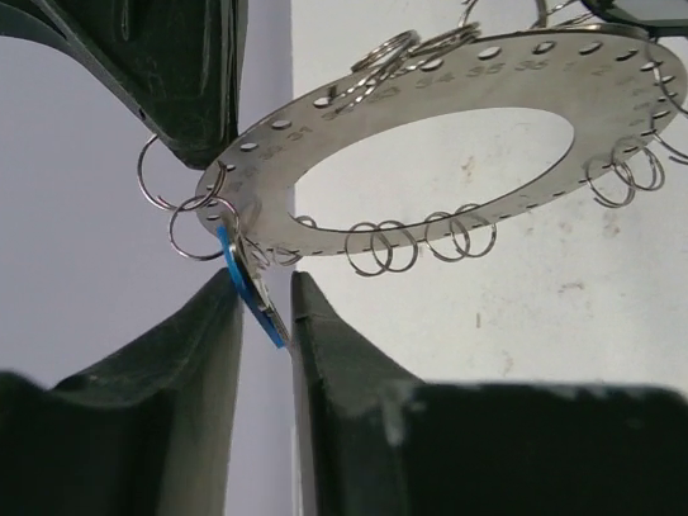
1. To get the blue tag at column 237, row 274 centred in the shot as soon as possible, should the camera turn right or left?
left
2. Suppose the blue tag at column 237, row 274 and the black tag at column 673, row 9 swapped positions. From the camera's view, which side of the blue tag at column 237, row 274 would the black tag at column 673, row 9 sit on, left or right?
left
